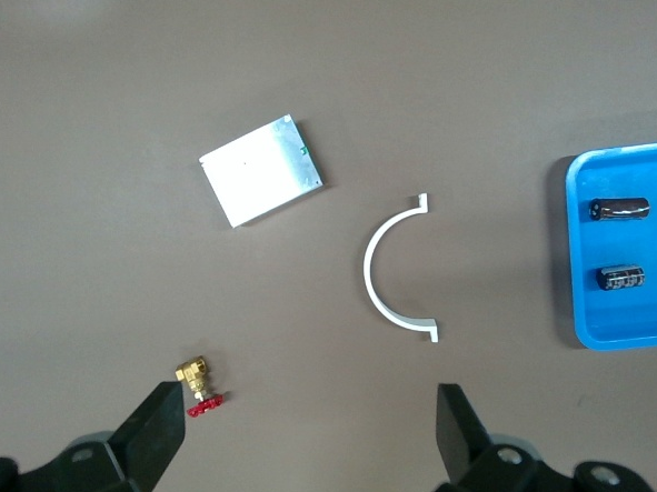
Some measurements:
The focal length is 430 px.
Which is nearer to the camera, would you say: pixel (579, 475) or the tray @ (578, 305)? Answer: Pixel (579, 475).
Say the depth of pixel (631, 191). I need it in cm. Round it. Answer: About 56 centimeters.
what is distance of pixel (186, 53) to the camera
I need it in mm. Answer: About 577 millimeters.
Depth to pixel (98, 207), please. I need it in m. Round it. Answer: About 0.61 meters.
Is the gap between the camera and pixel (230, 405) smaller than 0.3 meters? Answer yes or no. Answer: No.
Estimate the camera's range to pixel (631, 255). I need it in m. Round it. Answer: About 0.57 meters.
